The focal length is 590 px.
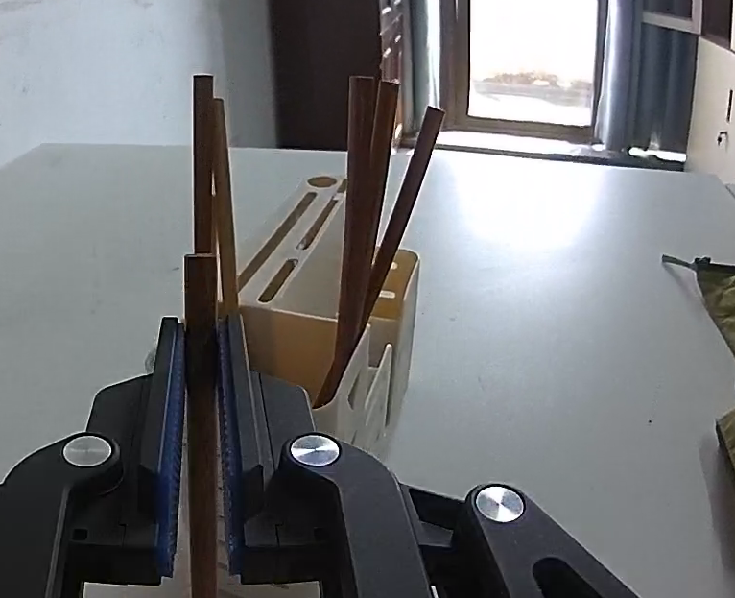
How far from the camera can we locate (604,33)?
110.35 inches

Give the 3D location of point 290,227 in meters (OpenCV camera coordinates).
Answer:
(-0.042, -0.039, 0.320)

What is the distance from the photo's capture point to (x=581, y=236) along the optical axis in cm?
65.8

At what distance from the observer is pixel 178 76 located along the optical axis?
1.509m

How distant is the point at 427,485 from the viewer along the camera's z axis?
37.7 centimetres

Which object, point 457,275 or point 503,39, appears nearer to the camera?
point 457,275

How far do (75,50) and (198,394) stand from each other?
47.75 inches

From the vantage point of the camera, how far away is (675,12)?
250.5 centimetres

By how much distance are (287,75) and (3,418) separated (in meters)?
2.119

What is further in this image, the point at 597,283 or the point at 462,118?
the point at 462,118

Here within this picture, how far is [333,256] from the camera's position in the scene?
0.314m

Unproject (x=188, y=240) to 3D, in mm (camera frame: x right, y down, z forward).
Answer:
(-202, -65, 645)

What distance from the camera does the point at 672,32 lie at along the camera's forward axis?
100.01 inches

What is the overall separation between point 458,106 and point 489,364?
119.84 inches

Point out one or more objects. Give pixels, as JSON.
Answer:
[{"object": "holder", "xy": [365, 386]}]

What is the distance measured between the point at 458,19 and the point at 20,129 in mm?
2668

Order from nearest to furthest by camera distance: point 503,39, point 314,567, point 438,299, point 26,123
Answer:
point 314,567 < point 438,299 < point 26,123 < point 503,39

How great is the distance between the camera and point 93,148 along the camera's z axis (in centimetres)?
91.7
